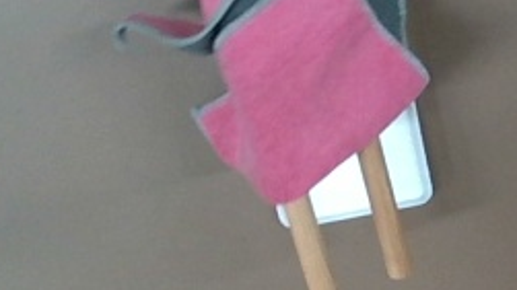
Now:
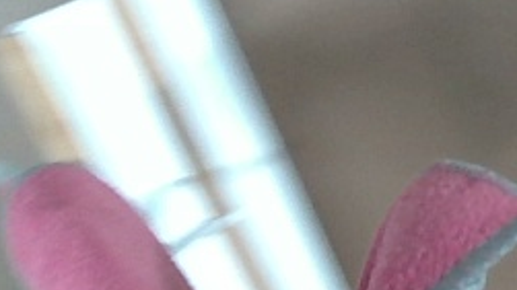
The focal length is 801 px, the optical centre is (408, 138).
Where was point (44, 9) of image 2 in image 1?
out of view
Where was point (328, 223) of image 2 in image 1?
[438, 117]
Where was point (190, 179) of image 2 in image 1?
hidden
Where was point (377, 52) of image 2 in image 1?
out of view
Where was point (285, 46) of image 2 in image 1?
out of view
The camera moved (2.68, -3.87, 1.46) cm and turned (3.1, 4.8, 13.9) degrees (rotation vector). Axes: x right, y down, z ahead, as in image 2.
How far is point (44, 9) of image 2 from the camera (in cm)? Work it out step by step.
In image 1: out of view, so can't triangulate
Estimated depth ≈ 44.6 cm
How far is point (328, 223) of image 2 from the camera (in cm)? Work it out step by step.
In image 1: (438, 117)
Lens distortion: small
With the camera's turn undone = (438, 117) rotated by (-3.1, -4.8, -13.9) degrees = (371, 161)
Disparity in y = 161 - 223 = -62 px
Pixels from centre = 161 - 138 = 23 px
Depth = (focal length × move down - pixels from centre × move ahead) / disparity = (801 × (-3.87) - 23 × 1.46) / (-62) = (-3099.87 - 33.58) / (-62) = -3133.45 / (-62) = 50.5 cm
